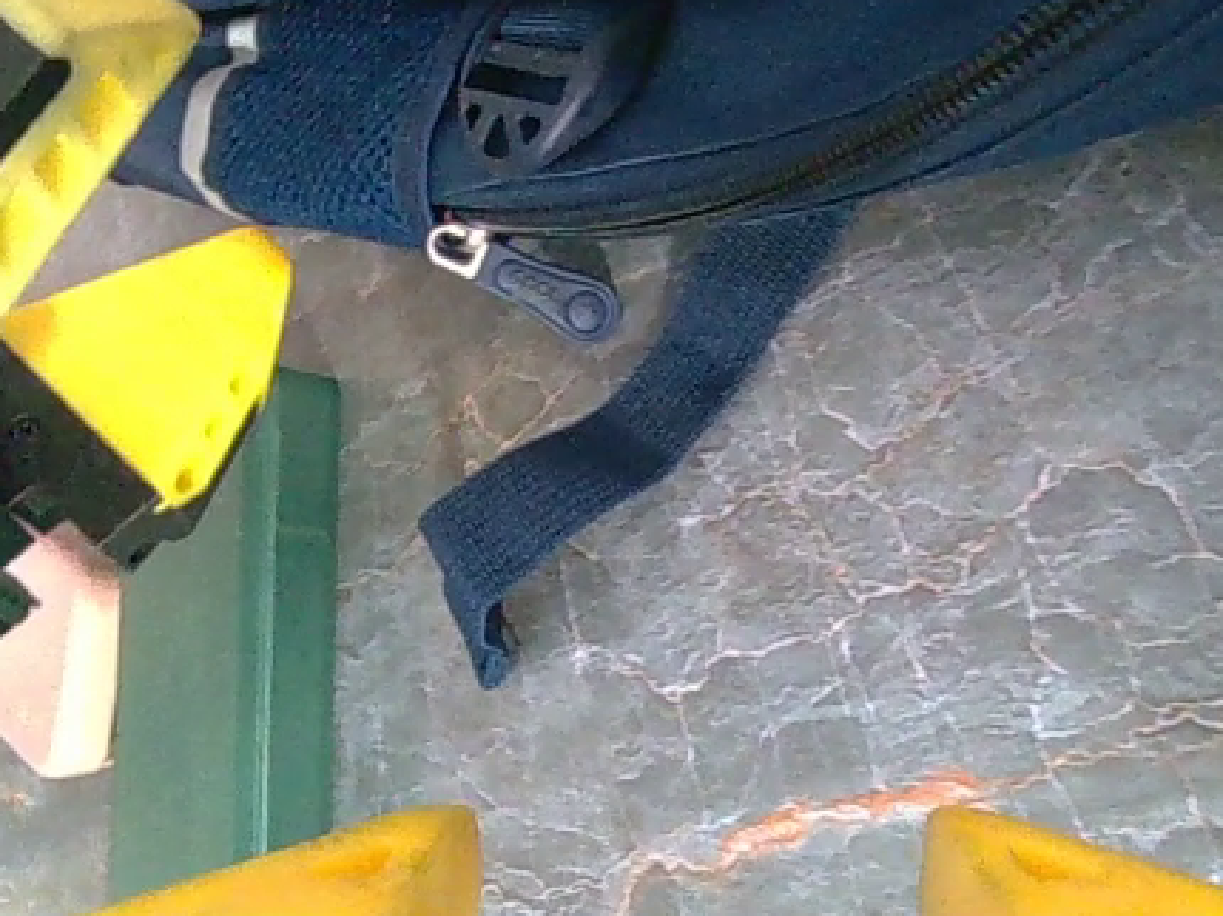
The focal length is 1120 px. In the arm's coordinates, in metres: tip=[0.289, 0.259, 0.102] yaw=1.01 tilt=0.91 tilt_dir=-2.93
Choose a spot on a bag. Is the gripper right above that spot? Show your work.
Bag: pixel (513, 4)
Where the gripper would land: (1109, 759)
Error right in the picture ≈ -0.078 m
Error up in the picture ≈ 0.124 m
Picture right, in the arm's axes = (cos(yaw), sin(yaw)) = (cos(1.01), sin(1.01)) = (0.532, 0.847)
Picture up, in the arm's axes = (-sin(yaw), cos(yaw)) = (-0.847, 0.532)
Move = error right · picture right + error up · picture up = -0.078 · (0.532, 0.847) + 0.124 · (-0.847, 0.532) = (-0.147, 0.000) m
New position = tip + move = (0.289, 0.259) + (-0.147, 0.000) = (0.142, 0.259) m
Distance to move = √((-0.147)² + 0.000²) = 0.147 m
Lined up (within 0.02 m)? 0.147 ≥ 0.02, so no
